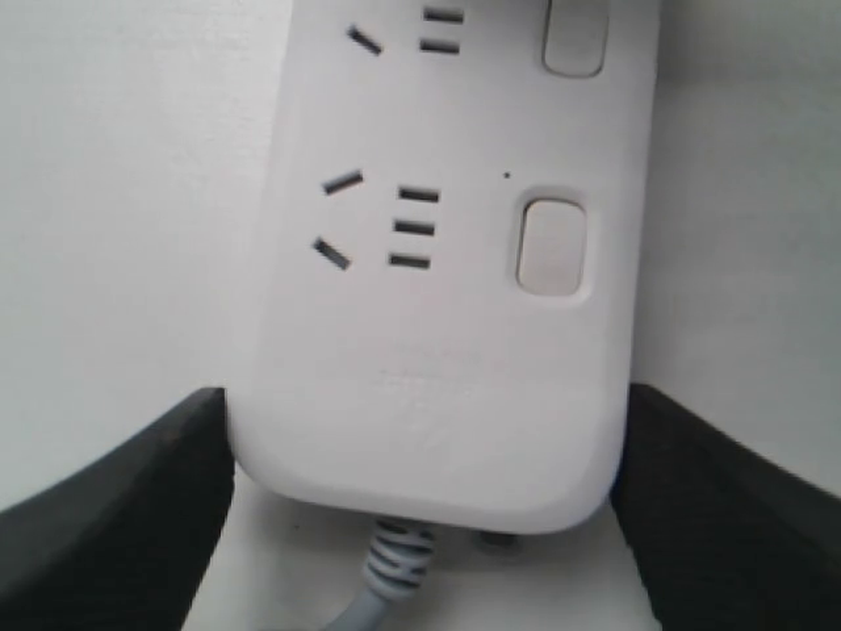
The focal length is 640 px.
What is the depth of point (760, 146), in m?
0.15
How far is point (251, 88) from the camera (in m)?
0.15
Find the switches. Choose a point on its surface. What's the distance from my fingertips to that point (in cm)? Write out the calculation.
Where the fingertips would meet: at (427, 458), depth ≈ 12.0 cm
Switches: at (551, 247), depth ≈ 11.0 cm
Forward = object depth - fingertip depth = 11.0 - 12.0 = -1.0 cm
Right of the fingertips ≈ 2.1 cm
Down from the fingertips ≈ -3.8 cm
Distance = √(forward² + right² + down²) = √((-1.0)² + 2.1² + (-3.8)²) = 4.5 cm
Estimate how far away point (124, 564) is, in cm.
6.3
